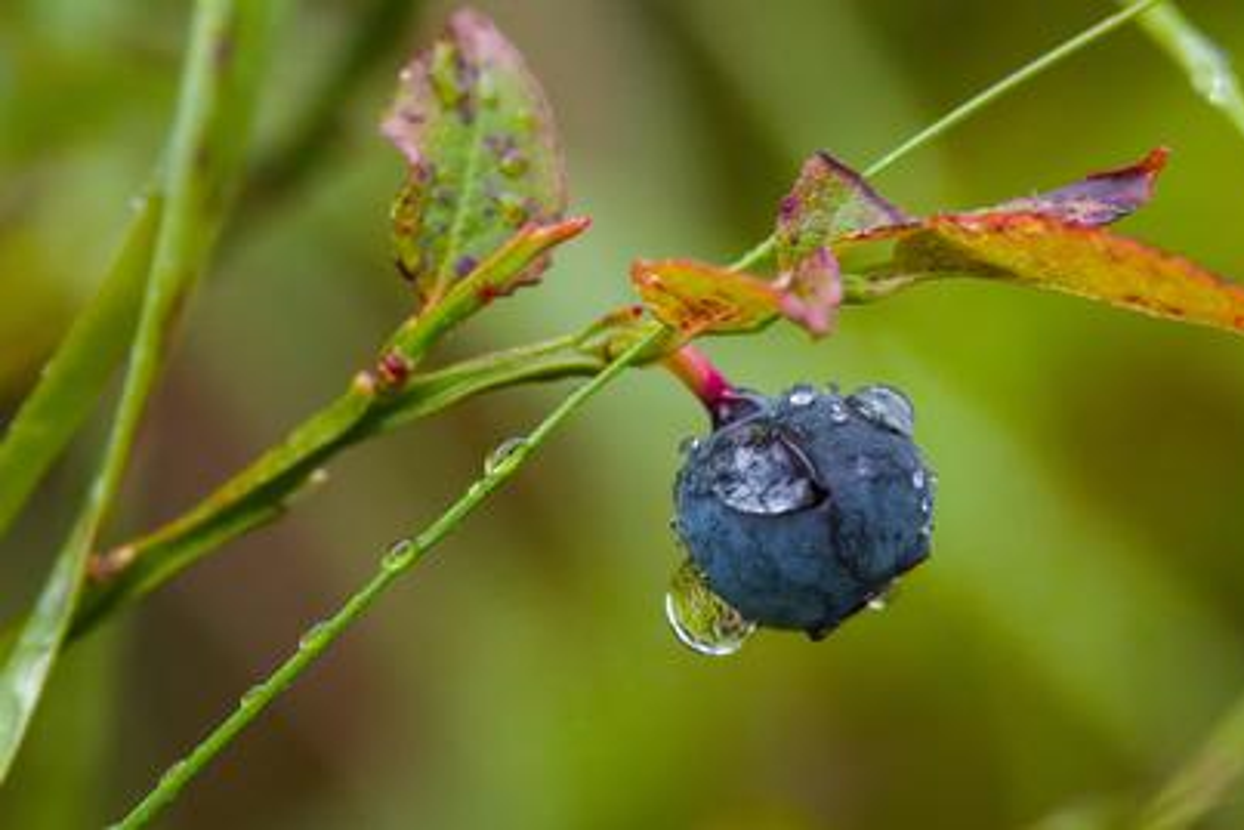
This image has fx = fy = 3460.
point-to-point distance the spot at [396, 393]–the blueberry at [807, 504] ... 0.016 meters
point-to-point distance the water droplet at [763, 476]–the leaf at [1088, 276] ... 0.013 meters
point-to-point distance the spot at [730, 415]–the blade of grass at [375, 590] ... 0.013 meters
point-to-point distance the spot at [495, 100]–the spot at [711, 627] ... 0.019 meters
